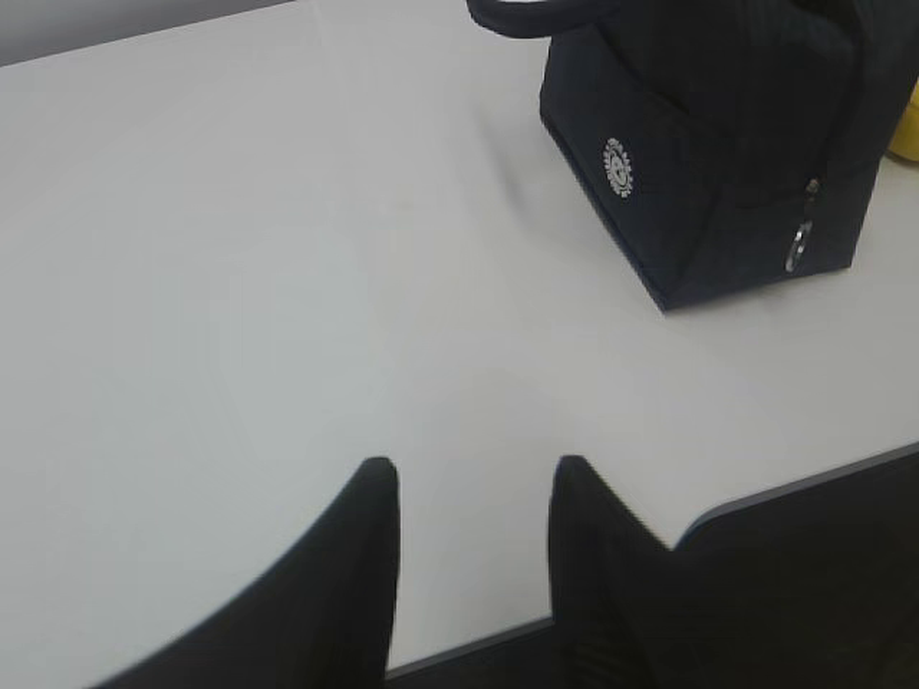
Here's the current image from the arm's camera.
How far do the arm's fingertips sit from the lunch bag at pixel (718, 137)? Tell me briefly.
Answer:
My estimate: 27.5 centimetres.
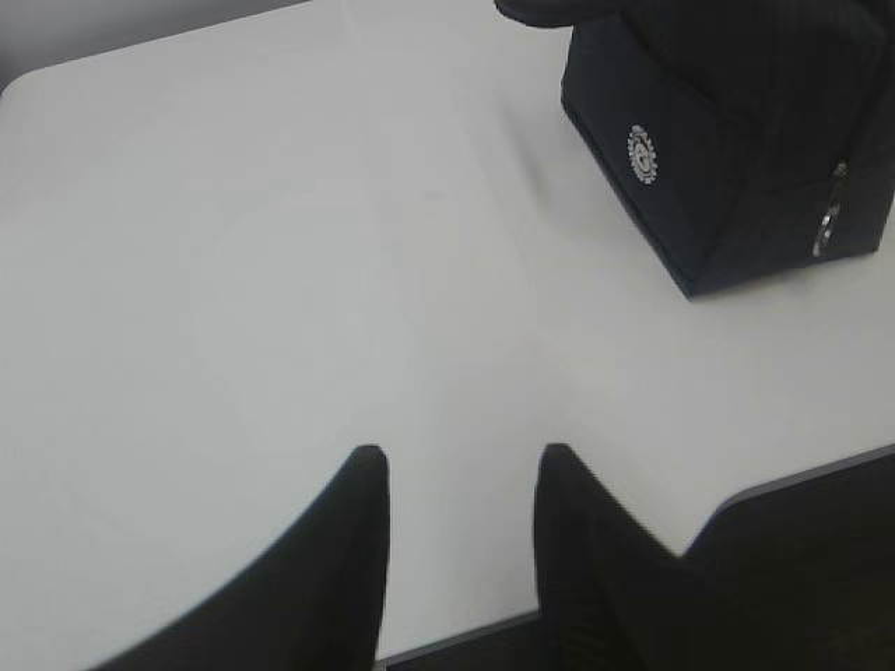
How far do the arm's fingertips sit from the lunch bag at pixel (741, 133)? Tell me briefly.
Answer:
My estimate: 28.0 centimetres.
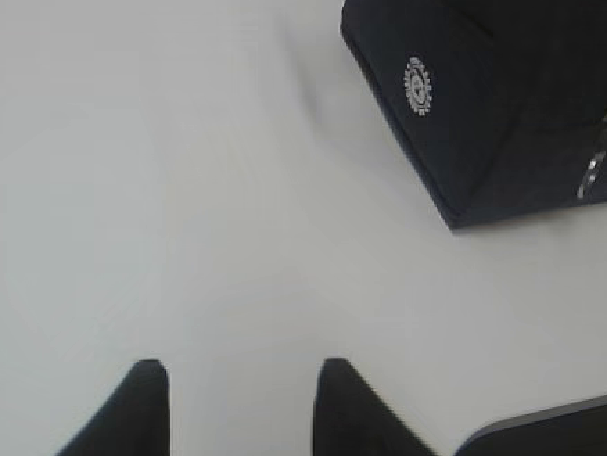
How far do the arm's fingertips sit from the small white round emblem? Tell me briefly.
Answer:
My estimate: 34.3 centimetres.
